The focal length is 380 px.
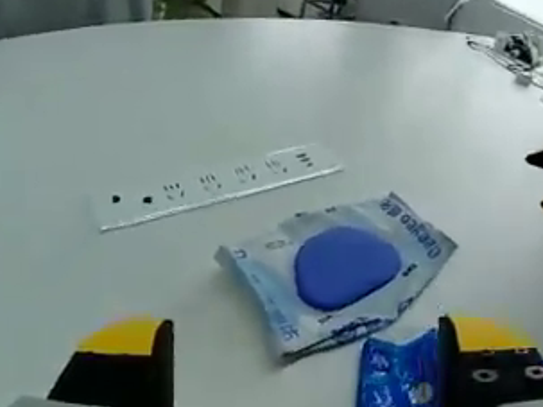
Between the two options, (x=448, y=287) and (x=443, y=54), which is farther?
(x=443, y=54)

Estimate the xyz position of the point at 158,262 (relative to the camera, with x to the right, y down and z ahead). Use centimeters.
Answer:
(-9.8, 5.3, 31.7)

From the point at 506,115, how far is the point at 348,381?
2.437 ft

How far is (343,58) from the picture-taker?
30.62 inches

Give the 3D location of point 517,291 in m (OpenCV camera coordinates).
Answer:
(0.263, 0.105, 0.343)

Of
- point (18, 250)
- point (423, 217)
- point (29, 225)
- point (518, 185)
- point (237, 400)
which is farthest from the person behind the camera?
point (518, 185)

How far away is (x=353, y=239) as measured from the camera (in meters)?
0.356

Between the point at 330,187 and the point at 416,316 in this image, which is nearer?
the point at 416,316

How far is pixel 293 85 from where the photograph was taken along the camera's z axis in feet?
2.037

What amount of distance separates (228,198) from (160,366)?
29.9 cm

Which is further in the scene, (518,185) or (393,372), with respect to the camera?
(518,185)

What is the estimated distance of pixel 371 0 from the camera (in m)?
2.656

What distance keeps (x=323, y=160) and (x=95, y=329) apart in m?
0.328

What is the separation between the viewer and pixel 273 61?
2.274ft

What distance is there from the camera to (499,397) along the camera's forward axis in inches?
2.46

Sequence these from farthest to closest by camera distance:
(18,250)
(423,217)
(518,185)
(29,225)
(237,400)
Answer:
(518,185) → (423,217) → (29,225) → (18,250) → (237,400)

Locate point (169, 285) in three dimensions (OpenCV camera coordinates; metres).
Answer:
(-0.085, 0.069, 0.302)

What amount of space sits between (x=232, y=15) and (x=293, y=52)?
9.123 ft

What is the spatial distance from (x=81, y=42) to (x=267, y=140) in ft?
1.561

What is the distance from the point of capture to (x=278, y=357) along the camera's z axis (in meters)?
0.270

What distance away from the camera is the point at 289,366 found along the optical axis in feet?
0.870

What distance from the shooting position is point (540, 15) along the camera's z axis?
164.5 cm

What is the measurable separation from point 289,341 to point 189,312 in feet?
0.268
